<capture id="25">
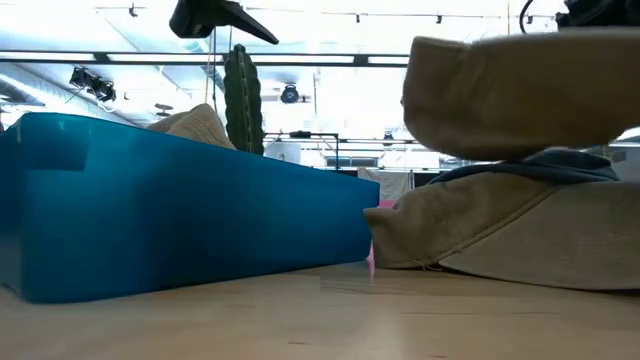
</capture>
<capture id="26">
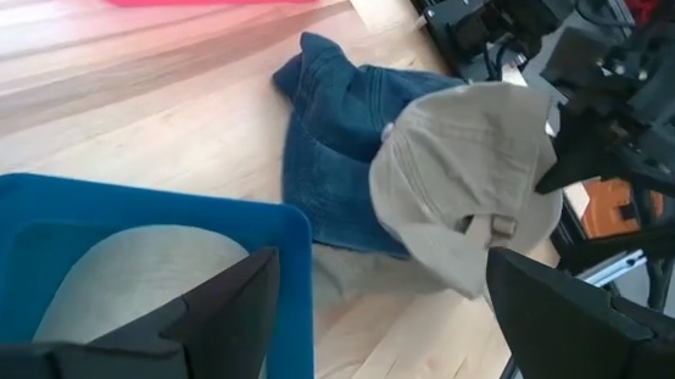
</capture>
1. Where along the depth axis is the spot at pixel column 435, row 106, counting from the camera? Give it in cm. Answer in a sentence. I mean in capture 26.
The range from the camera to the spot at pixel column 435, row 106 is 33 cm.
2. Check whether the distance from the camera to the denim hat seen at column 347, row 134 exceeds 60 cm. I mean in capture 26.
Nope
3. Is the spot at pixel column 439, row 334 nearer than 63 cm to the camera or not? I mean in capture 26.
Yep
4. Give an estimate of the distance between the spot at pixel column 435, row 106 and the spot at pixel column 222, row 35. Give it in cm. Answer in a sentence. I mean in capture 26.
The spot at pixel column 435, row 106 and the spot at pixel column 222, row 35 sit about 21 cm from each other.
